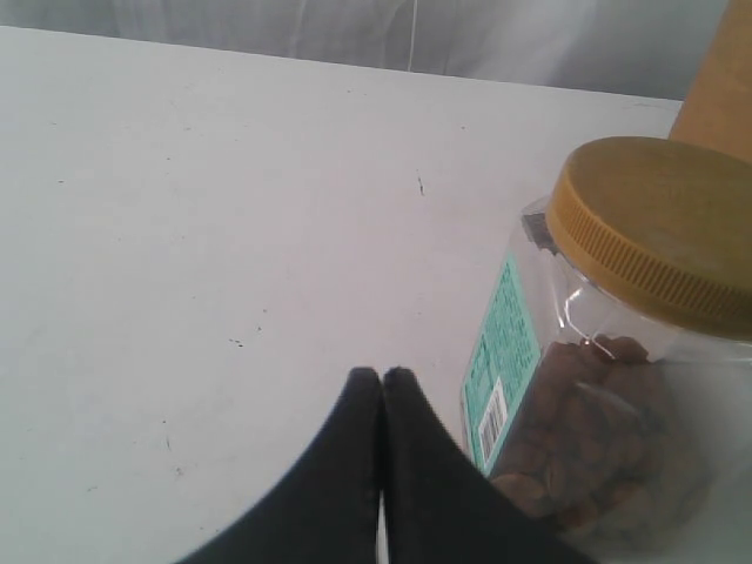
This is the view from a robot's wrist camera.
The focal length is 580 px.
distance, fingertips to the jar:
10.0 centimetres
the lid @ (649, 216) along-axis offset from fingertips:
7.3 centimetres
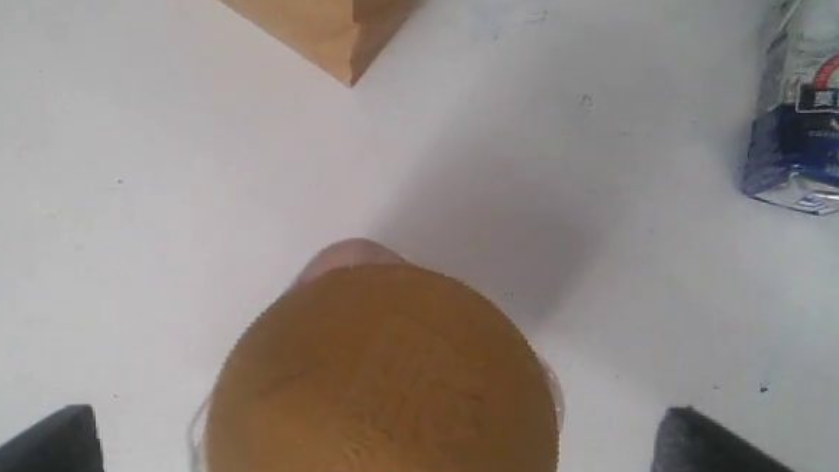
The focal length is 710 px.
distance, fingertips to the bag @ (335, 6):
22.1 centimetres
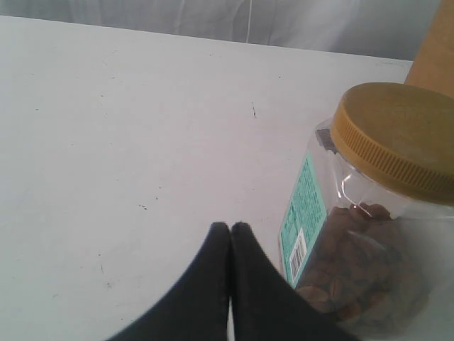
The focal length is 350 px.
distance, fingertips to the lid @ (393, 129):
11.4 centimetres
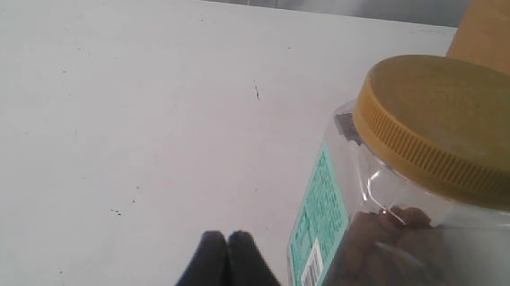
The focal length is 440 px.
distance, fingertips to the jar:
10.0 centimetres
